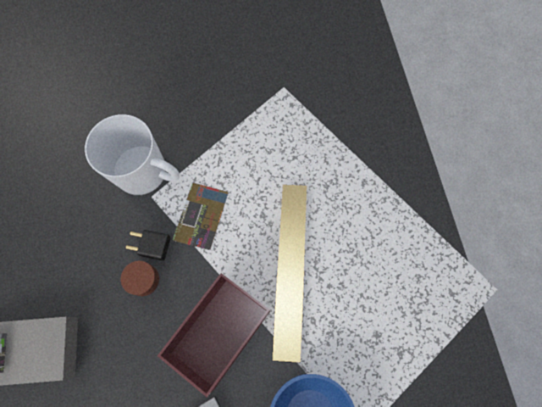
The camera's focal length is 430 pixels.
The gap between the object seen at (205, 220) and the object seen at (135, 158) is 2.7 cm.
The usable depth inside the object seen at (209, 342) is 5.6 cm.
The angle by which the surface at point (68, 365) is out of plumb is 0°.
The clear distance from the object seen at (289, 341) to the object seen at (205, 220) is 7.5 cm.
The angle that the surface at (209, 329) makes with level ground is 0°.
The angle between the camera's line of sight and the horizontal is 74°.
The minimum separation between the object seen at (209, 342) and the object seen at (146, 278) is 6.6 cm.
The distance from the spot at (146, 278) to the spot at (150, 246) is 4.2 cm.
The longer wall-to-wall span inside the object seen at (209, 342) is 11.2 cm.
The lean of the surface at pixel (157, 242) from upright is 90°.
